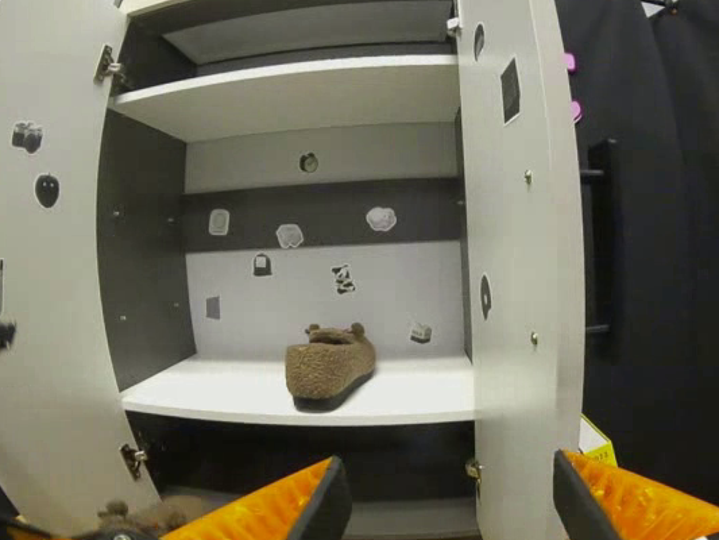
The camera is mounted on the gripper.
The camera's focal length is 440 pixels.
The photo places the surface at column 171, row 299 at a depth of 73.1 centimeters.
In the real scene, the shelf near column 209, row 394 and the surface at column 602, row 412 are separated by 83.6 centimeters, point to point.
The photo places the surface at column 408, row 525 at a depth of 47.9 centimeters.
